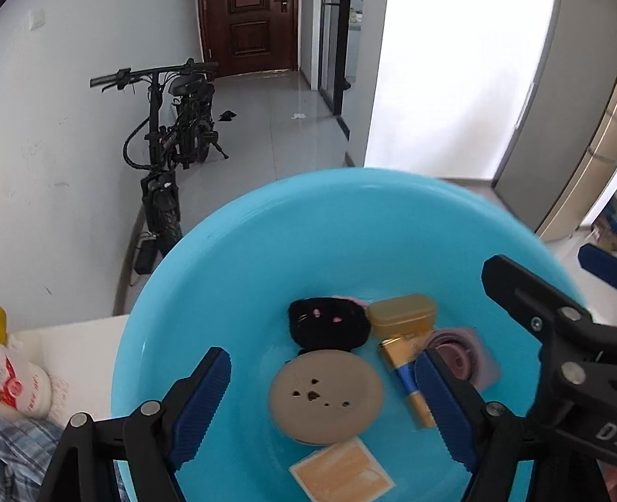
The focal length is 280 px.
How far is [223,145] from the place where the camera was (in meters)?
1.89

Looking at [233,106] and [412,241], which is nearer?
[412,241]

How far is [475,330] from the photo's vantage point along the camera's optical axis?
0.21m

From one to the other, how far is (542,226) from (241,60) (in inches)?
143.17

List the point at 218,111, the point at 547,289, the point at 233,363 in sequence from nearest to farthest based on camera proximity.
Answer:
1. the point at 547,289
2. the point at 233,363
3. the point at 218,111

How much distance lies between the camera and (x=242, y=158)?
1.76 meters

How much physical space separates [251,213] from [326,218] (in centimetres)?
5.7

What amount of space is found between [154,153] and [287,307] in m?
1.01

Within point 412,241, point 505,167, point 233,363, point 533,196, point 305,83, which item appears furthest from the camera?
point 305,83

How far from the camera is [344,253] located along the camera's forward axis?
0.738 ft

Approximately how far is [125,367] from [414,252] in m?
0.22

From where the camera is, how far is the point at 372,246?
22.4cm

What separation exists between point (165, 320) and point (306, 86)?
318.8 cm

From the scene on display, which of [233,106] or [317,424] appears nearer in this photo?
[317,424]

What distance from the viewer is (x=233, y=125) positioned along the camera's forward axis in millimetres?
2110

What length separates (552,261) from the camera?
0.496 ft

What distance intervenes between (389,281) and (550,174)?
1.55 meters

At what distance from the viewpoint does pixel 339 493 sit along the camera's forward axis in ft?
0.41

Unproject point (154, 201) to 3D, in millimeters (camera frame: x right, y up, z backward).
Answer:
(-603, 205, -969)

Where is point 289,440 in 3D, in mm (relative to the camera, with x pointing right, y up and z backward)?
(-17, -144, -180)

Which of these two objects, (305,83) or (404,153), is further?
(305,83)

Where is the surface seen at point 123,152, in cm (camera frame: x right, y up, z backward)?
(-71.1, 39.4, -86.1)

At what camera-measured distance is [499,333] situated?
192 mm
